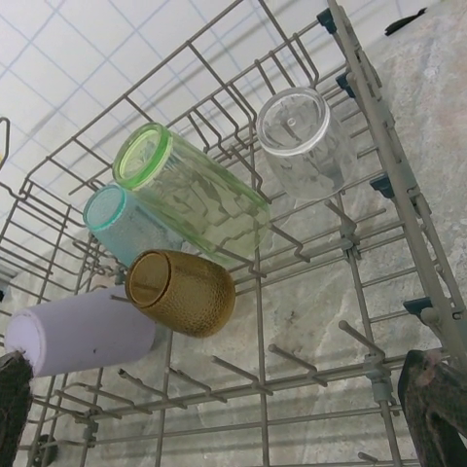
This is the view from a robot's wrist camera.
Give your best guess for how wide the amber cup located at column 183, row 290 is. Around 6.2 cm.
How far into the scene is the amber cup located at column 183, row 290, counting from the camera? Around 30.0 cm.
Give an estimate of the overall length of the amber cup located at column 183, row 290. Around 9.7 cm.
